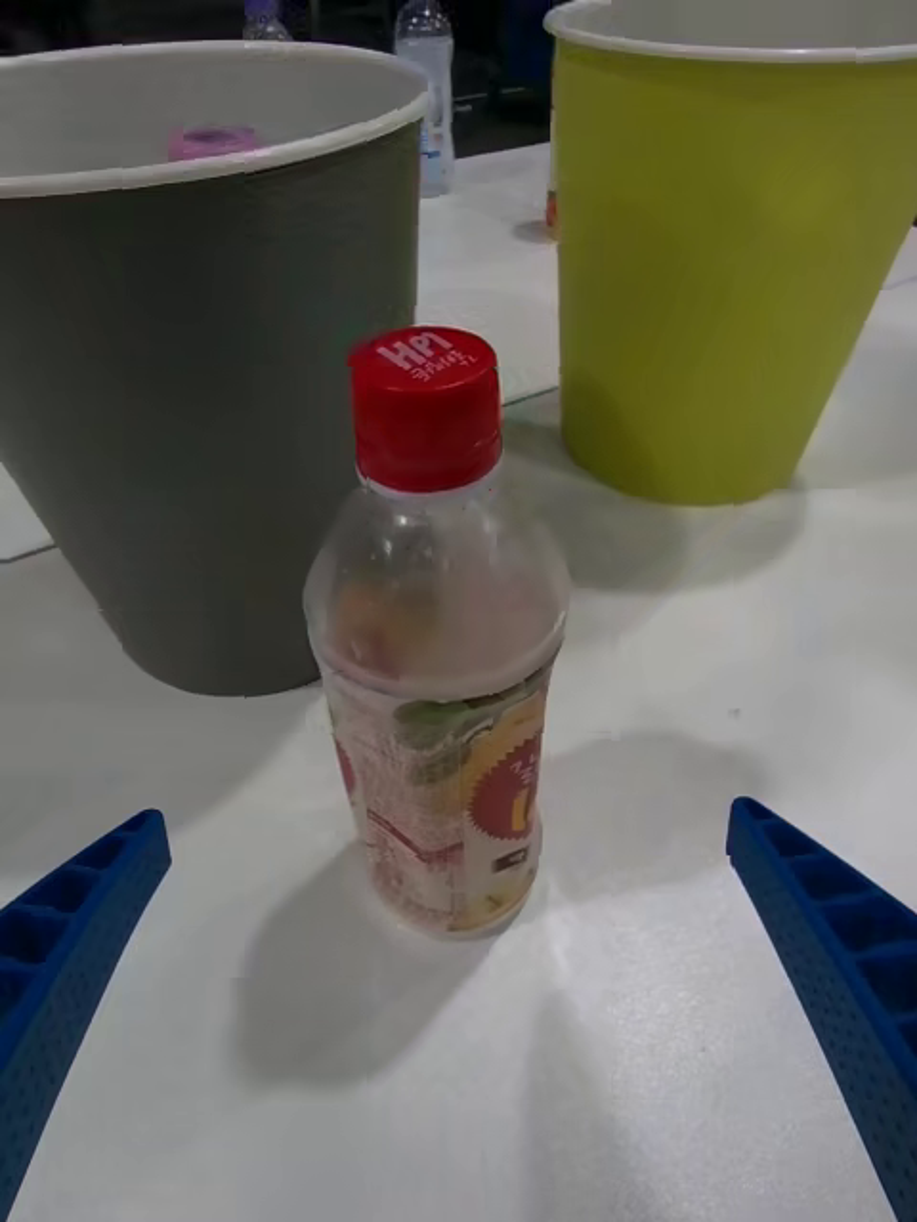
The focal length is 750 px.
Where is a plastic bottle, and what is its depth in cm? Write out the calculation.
Pixel: (440, 638)
Edges: (307, 616), (559, 645)
Size in pixels = √((559 − 307)² + (645 − 616)²) = 254 px
Actual size ≈ 6.2 cm
Distance = focal length × actual size ÷ size in pixels = 750 × 6.2 ÷ 254 = 18.3 cm
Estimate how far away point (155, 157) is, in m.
0.317
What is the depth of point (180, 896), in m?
0.289
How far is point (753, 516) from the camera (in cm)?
44.6
